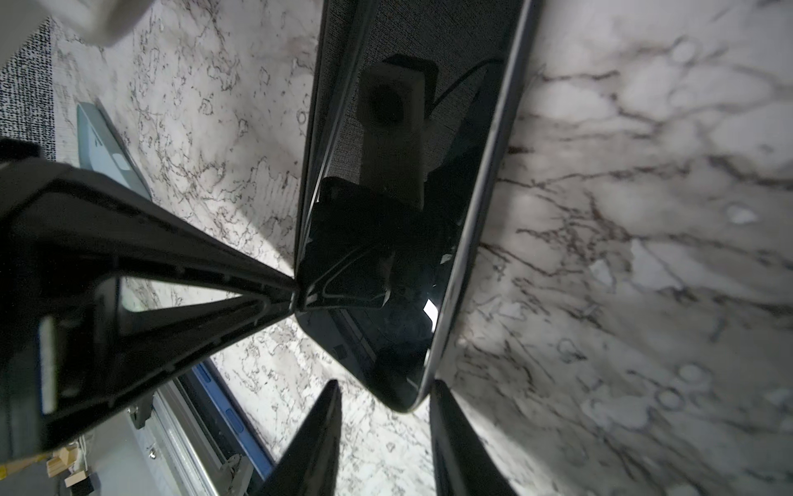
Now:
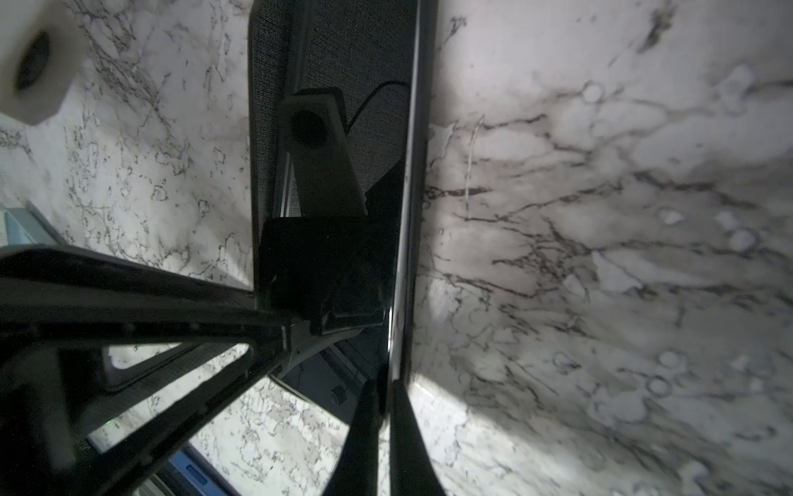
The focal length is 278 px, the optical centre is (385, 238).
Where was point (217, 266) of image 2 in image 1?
[246, 187]
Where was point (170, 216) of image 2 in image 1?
[212, 131]
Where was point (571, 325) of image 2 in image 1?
[587, 314]
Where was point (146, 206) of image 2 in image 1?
[193, 118]
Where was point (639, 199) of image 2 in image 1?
[706, 188]
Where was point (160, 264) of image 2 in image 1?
[198, 177]
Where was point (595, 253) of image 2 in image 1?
[635, 241]
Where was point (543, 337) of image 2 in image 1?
[553, 319]
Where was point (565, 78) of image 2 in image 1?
[654, 29]
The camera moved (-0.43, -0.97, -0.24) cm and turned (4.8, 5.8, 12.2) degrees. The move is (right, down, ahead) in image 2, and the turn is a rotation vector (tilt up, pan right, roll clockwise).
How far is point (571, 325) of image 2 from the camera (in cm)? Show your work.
Same point in image 1: (587, 314)
Lens distortion: small
Corrected for the turn = (587, 314) rotated by (-4.8, -5.8, -12.2) degrees = (563, 294)
Disparity in y = 294 - 325 = -31 px
Pixels from centre = 294 - 238 = 56 px
Depth = (focal length × move down - pixels from centre × move ahead) / disparity = (278 × (-0.97) - 56 × (-0.24)) / (-31) = (-269.66 - (-13.44)) / (-31) = -256.22 / (-31) = 8.3 cm
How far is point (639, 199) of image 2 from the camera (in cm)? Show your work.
Same point in image 1: (706, 188)
Lens distortion: small
Corrected for the turn = (706, 188) rotated by (-4.8, -5.8, -12.2) degrees = (629, 159)
Disparity in y = 159 - 199 = -40 px
Pixels from centre = 159 - 238 = -79 px
Depth = (focal length × move down - pixels from centre × move ahead) / disparity = (278 × (-0.97) - (-79) × (-0.24)) / (-40) = (-269.66 - 18.96) / (-40) = -288.62 / (-40) = 7.2 cm
